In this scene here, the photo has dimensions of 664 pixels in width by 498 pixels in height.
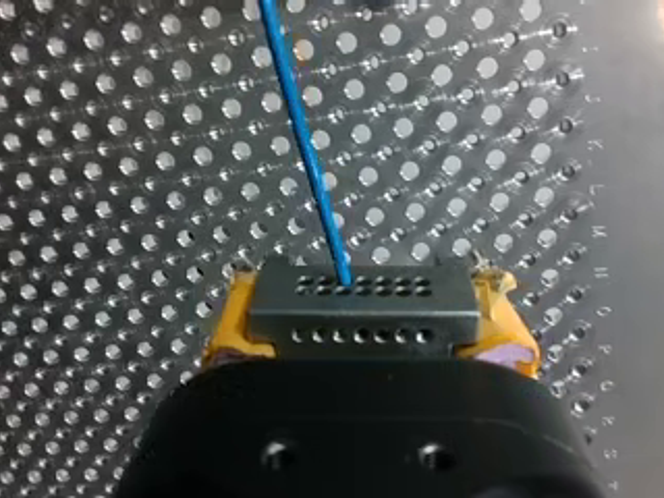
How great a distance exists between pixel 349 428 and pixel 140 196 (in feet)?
0.901

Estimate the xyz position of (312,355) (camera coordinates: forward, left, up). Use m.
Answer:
(0.123, 0.004, -0.021)

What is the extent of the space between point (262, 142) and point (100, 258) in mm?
114

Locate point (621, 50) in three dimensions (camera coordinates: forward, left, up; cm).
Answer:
(26.1, -12.3, 8.4)

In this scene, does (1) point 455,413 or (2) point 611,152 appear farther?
(2) point 611,152

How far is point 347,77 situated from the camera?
28.7 centimetres

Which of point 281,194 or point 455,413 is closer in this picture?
point 455,413

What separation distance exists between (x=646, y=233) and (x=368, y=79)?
0.146 m

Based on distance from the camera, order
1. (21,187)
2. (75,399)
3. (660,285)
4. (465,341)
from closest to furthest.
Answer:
(465,341) → (660,285) → (21,187) → (75,399)

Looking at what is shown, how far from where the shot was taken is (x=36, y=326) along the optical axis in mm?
366

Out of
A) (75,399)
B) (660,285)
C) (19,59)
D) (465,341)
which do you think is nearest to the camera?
(465,341)

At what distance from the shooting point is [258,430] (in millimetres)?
76

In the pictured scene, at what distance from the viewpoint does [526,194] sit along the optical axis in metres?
0.287

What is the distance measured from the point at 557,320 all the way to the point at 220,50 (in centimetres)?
20.7

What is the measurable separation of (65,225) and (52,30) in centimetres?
9.8

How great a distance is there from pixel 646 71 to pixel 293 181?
166 mm

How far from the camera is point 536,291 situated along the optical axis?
30.1 centimetres

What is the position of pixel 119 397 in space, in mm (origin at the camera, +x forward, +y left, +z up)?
(370, 124, -87)

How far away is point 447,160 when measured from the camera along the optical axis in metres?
0.290

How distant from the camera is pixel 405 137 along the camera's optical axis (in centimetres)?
29.0

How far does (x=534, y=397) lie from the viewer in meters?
0.082

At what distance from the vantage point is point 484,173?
0.944 feet

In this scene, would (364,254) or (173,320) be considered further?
(173,320)
